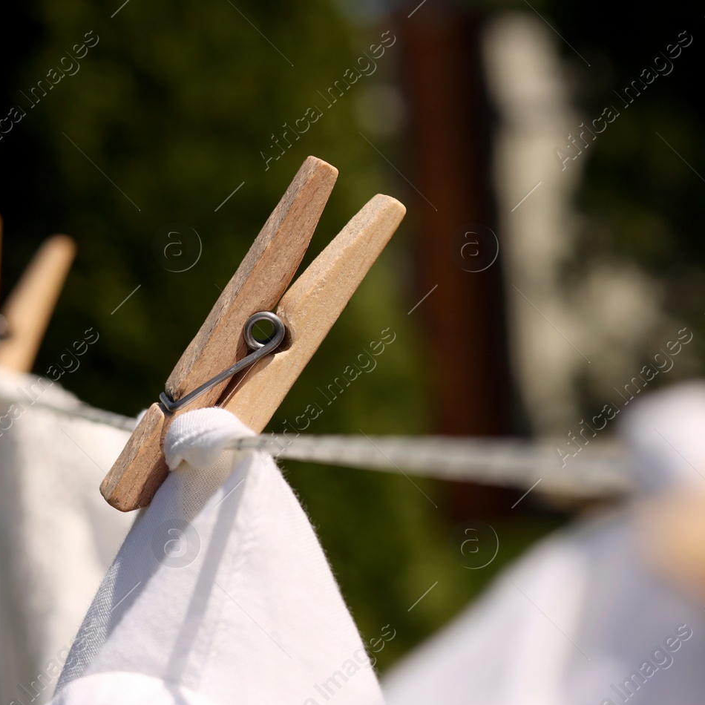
1. The metal spring of clothespin located at <236, 367> is how far from the camera in cm? Answer in a sentence.
In camera coordinates, the metal spring of clothespin located at <236, 367> has a depth of 27.8 cm.
2. What depth would a depth sensor at the camera report for the surface at <82, 466> in cm? Answer in a sentence.
Measured from the camera, the surface at <82, 466> is 37.2 cm away.
3. What depth would a depth sensor at the camera report for the light wooden clothespin located at <239, 318> in cm? Answer in a sentence.
The light wooden clothespin located at <239, 318> is at a depth of 28.2 cm.
4. depth from camera for the surface at <205, 655>
Measure in cm. Answer in a sentence.
The distance from the camera to the surface at <205, 655> comes out to 26.5 cm.
